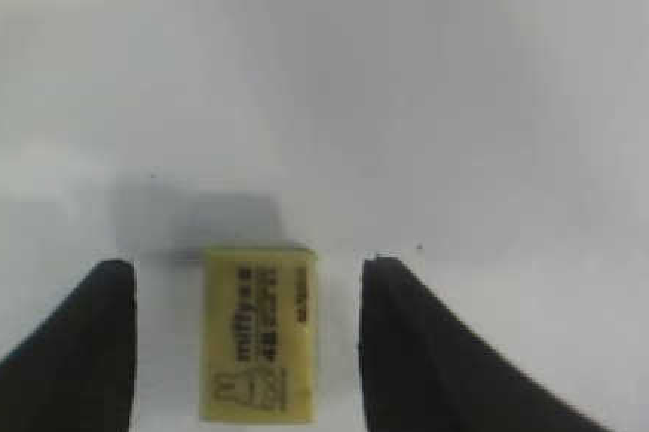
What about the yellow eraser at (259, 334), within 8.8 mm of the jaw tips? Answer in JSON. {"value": false}
